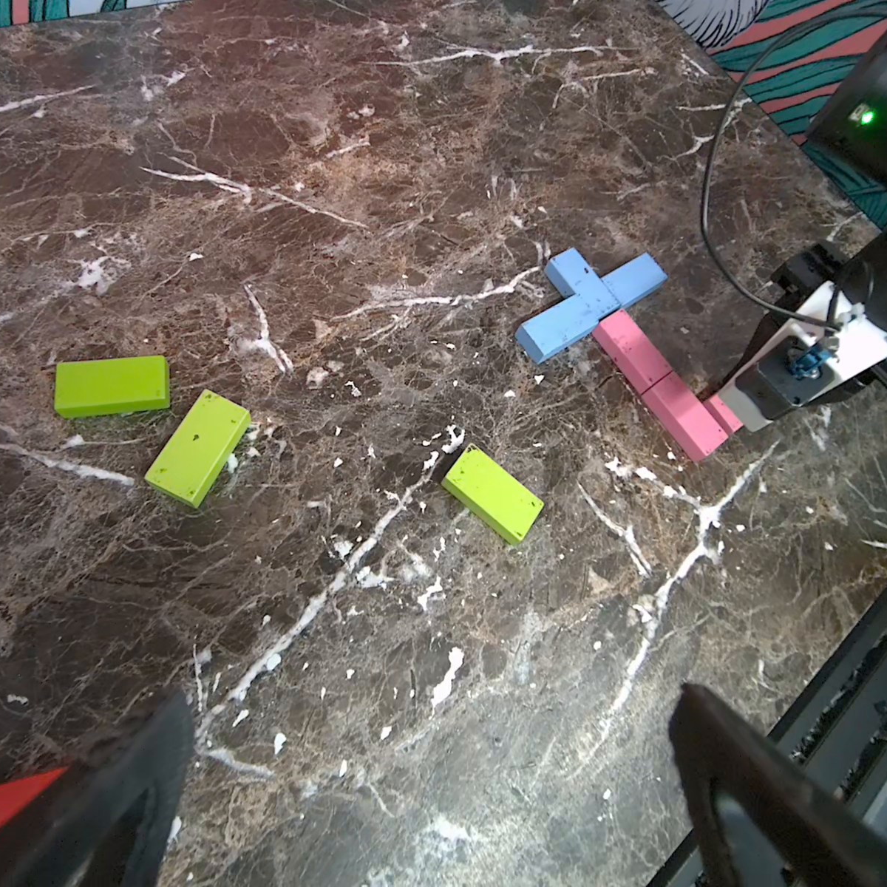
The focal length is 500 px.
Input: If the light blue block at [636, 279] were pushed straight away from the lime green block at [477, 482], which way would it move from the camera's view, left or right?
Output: Right.
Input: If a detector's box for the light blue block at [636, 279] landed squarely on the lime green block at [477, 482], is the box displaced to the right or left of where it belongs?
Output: Left.
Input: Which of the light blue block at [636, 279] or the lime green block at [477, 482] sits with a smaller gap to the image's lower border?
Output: The lime green block.
